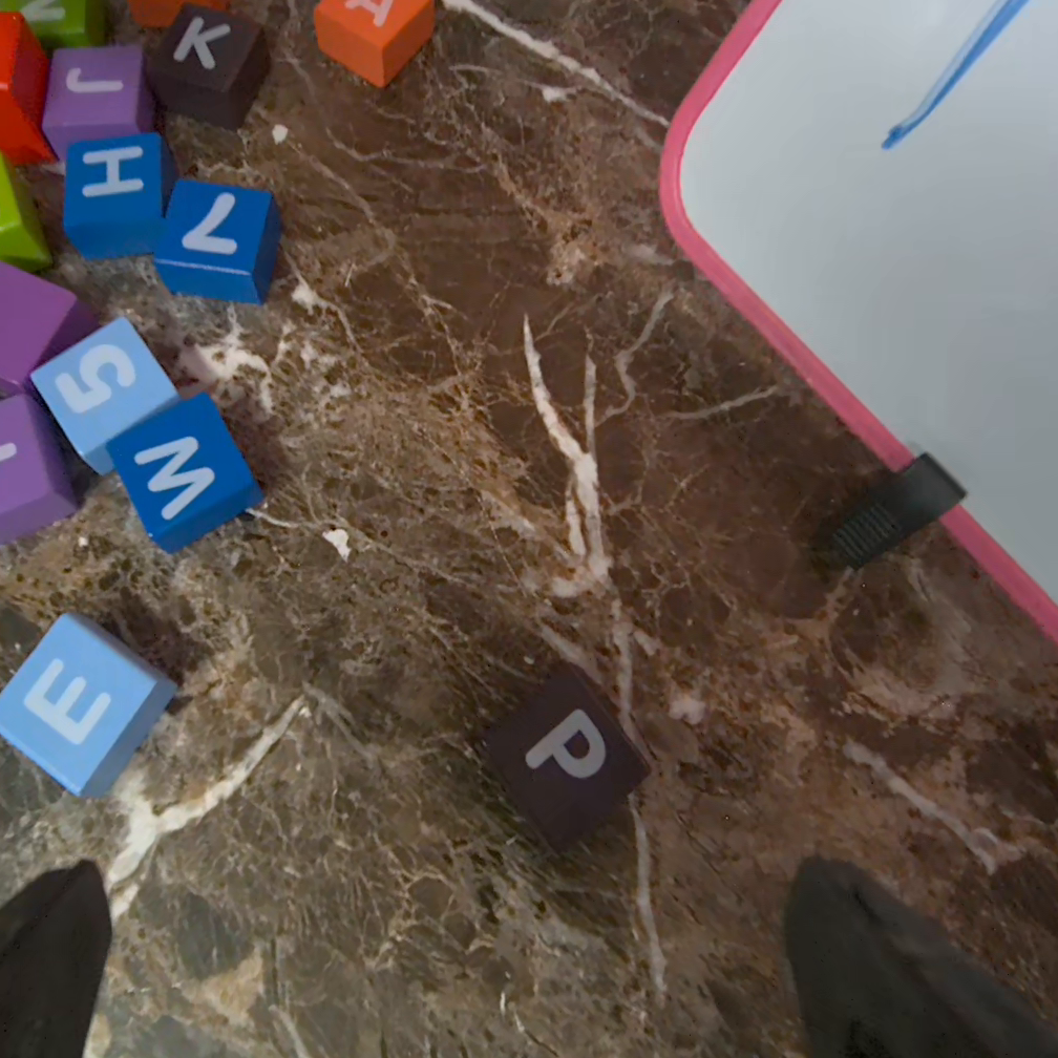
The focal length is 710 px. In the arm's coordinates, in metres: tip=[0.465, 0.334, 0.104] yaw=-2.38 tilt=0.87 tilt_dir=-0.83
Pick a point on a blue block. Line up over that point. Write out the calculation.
Blue block: pixel (83, 699)
Going straight down, the gripper lands at: (425, 872)
Offset right in the image: about -0.082 m
Offset up in the image: about 0.034 m
Image right, in the arm's axes = (cos(yaw), sin(yaw)) = (cos(-2.38), sin(-2.38)) = (-0.724, -0.690)
Image up, in the arm's axes = (-sin(yaw), cos(yaw)) = (0.690, -0.724)
Move = offset right * image right + offset up * image up = -0.082 * (-0.724, -0.690) + 0.034 * (0.690, -0.724) = (0.083, 0.032) m
Goal = tip + move = (0.465, 0.334) + (0.083, 0.032) = (0.548, 0.366) m
Length of the move = sqrt(0.083^2 + 0.032^2) = 0.089 m
Lined up before the move (within 0.02 m)? 0.089 >= 0.02, so no
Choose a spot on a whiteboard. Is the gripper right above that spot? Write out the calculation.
Whiteboard: pixel (1056, 165)
Going straight down, the gripper lands at: (425, 872)
Offset right in the image: about 0.126 m
Offset up in the image: about 0.128 m
Image right, in the arm's axes = (cos(yaw), sin(yaw)) = (cos(-2.38), sin(-2.38)) = (-0.724, -0.690)
Image up, in the arm's axes = (-sin(yaw), cos(yaw)) = (0.690, -0.724)
Move = offset right * image right + offset up * image up = 0.126 * (-0.724, -0.690) + 0.128 * (0.690, -0.724) = (-0.003, -0.180) m
Goal = tip + move = (0.465, 0.334) + (-0.003, -0.180) = (0.462, 0.154) m
Length of the move = sqrt((-0.003)^2 + (-0.180)^2) = 0.180 m
Lined up (within 0.02 m)? 0.180 >= 0.02, so no
